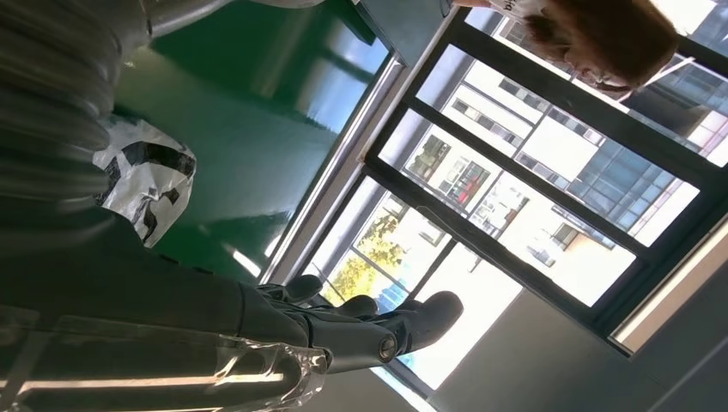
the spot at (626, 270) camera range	284.2 centimetres
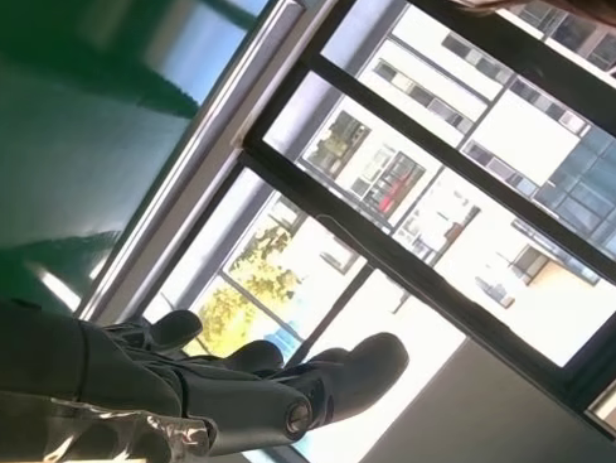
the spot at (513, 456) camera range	317.5 centimetres
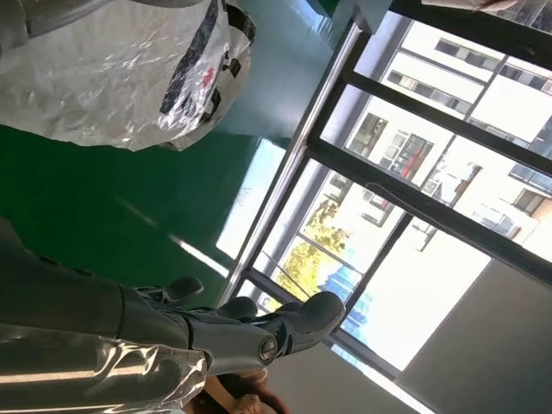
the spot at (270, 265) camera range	386.2 centimetres
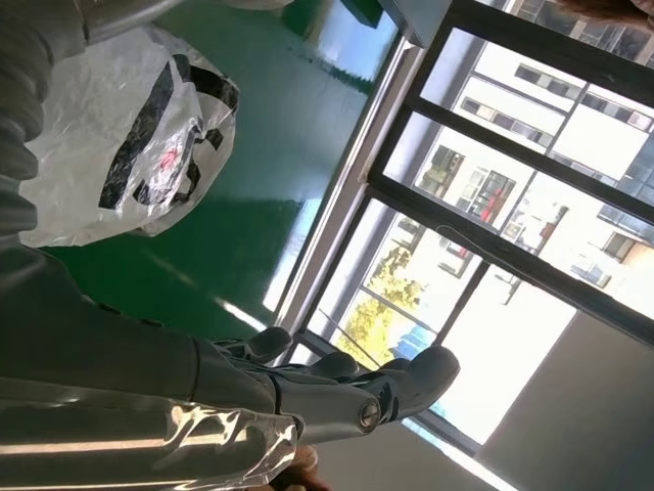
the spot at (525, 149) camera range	301.1 centimetres
